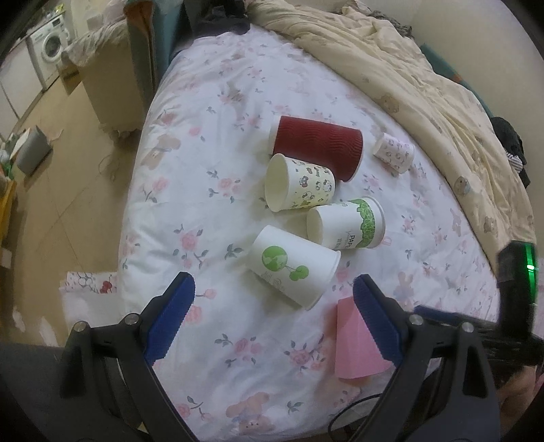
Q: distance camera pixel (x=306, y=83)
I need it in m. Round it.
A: 0.42 metres
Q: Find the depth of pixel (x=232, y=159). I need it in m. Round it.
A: 0.29 metres
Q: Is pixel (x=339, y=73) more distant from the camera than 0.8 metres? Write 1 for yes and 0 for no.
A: 0
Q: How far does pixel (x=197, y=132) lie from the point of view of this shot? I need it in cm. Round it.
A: 28 centimetres
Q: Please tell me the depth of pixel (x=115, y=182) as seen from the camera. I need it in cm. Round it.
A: 71 centimetres
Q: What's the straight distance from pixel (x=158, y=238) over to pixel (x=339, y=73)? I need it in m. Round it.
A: 0.62 metres
